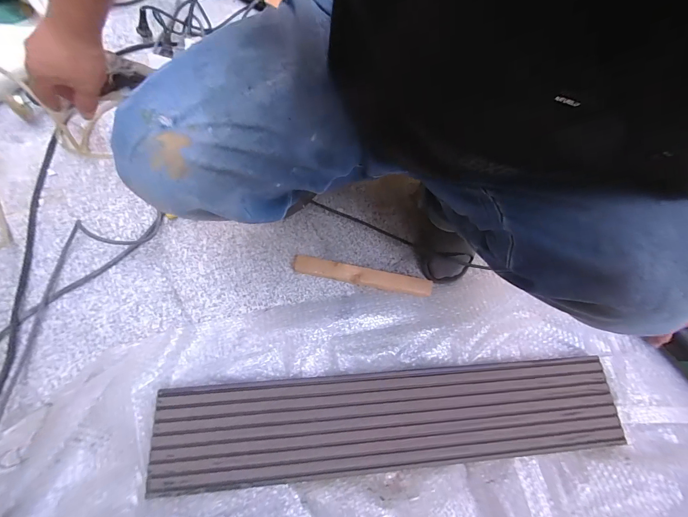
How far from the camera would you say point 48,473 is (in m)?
0.470

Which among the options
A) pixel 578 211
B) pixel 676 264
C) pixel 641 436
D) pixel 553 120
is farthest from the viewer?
pixel 641 436

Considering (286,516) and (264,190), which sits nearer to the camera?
(264,190)

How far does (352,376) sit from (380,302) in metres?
0.149

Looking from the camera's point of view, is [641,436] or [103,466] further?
[641,436]

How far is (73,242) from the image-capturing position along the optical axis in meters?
0.603

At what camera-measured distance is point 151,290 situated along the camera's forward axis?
0.588 m

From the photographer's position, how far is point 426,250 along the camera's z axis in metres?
0.612

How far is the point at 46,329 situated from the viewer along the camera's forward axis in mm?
545

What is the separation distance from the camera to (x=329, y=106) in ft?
1.188

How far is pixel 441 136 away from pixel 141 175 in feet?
1.115

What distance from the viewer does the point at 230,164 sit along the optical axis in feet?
0.922

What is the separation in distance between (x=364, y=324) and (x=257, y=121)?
417 mm

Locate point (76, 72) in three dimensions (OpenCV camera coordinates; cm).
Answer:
(-33.1, -23.0, 37.8)

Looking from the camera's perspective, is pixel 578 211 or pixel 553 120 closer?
pixel 578 211

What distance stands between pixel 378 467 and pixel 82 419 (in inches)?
18.89

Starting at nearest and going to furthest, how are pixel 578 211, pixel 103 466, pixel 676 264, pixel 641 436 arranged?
pixel 676 264, pixel 578 211, pixel 103 466, pixel 641 436

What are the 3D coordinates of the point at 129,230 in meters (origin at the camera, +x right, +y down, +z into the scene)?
(-0.438, -0.057, 0.622)

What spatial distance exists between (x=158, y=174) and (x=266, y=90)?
4.88 inches

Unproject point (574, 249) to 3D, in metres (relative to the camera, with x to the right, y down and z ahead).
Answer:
(0.219, -0.008, 0.292)

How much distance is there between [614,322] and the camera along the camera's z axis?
282mm

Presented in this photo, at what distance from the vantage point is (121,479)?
47.0 cm

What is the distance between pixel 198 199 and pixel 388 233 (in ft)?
1.365
